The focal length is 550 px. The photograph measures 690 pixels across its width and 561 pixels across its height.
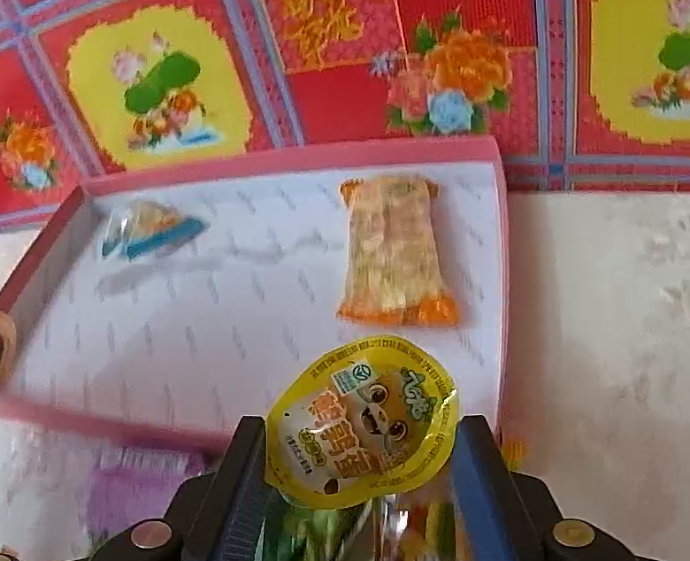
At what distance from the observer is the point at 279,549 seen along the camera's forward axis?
6.02 inches

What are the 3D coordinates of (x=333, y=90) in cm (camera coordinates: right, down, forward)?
(-0.7, -10.0, 27.5)

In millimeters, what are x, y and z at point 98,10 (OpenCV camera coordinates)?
(-138, -150, 253)

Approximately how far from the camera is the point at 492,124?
0.889ft

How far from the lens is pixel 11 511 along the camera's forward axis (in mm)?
213

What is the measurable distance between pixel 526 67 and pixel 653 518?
20.8cm

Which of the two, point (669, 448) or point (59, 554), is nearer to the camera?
point (669, 448)

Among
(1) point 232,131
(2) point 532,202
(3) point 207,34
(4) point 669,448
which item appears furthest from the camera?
(1) point 232,131

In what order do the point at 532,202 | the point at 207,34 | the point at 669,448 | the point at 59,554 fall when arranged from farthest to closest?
the point at 532,202
the point at 207,34
the point at 59,554
the point at 669,448

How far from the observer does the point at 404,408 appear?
117mm

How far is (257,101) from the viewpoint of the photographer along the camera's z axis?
0.941ft

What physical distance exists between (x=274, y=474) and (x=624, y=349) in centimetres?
16.0

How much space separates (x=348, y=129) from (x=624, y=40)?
6.04 inches

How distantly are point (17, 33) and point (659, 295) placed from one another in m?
0.38

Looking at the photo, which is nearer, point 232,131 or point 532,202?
point 532,202

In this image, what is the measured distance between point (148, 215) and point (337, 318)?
0.14 metres

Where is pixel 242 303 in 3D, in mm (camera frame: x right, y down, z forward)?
(-52, 12, 272)

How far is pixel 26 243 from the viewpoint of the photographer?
377 mm

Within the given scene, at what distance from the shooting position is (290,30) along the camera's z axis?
0.826 ft

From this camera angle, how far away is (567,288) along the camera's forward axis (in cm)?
23.5

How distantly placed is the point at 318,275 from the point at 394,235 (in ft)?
0.15

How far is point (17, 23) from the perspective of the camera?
0.855 ft

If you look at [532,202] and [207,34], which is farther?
[532,202]
